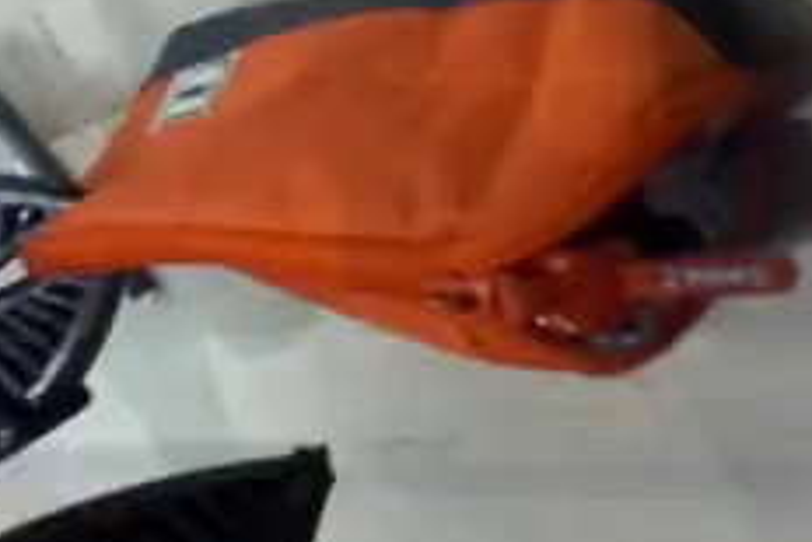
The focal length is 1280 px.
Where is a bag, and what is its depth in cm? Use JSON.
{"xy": [460, 145], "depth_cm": 27.3}
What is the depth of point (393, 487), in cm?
47.4
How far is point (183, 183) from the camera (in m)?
0.31
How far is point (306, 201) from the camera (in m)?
0.28
